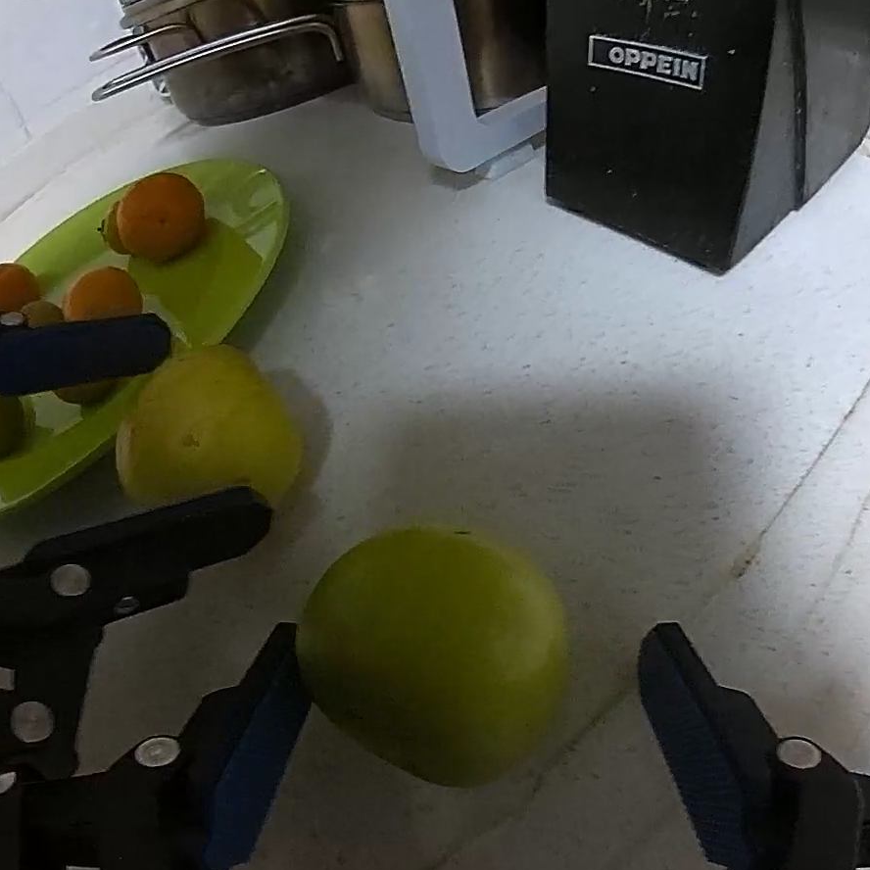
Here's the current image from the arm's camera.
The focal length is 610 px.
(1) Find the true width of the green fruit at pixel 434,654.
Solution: About 1.9 inches.
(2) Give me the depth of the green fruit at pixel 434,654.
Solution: About 3.5 inches.
